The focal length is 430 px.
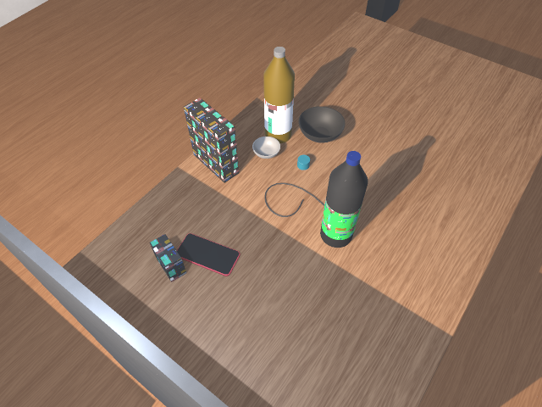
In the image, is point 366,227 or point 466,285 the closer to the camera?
point 466,285

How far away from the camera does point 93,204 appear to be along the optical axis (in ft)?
7.373

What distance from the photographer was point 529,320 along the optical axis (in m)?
1.873

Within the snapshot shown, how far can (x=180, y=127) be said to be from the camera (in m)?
2.589

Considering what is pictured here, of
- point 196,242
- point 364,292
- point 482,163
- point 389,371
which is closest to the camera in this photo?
point 389,371

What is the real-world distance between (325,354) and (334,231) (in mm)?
295

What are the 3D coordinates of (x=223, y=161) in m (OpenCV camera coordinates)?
(-0.132, -0.118, 1.206)

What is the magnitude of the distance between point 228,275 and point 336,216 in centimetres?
31.1

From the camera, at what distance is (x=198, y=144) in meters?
1.260

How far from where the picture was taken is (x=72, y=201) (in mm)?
2261

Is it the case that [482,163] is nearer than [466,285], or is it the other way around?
[466,285]

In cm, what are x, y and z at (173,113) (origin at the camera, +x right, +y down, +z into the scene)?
(-60.8, -56.1, 266.5)

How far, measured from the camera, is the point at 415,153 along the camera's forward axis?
1344 mm

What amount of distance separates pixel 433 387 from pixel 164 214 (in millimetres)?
1281

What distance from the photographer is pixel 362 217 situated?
1.201 m

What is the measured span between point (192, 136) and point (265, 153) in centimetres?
23.1

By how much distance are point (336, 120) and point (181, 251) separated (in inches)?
25.71

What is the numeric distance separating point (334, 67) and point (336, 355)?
1.066m

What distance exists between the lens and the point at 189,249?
44.53 inches

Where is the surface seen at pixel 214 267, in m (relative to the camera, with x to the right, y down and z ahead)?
(-0.144, 0.164, 1.100)

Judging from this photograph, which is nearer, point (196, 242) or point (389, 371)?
point (389, 371)

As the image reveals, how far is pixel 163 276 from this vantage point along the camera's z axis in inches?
43.05

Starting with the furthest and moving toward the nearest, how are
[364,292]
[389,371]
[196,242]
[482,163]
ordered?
[482,163]
[196,242]
[364,292]
[389,371]
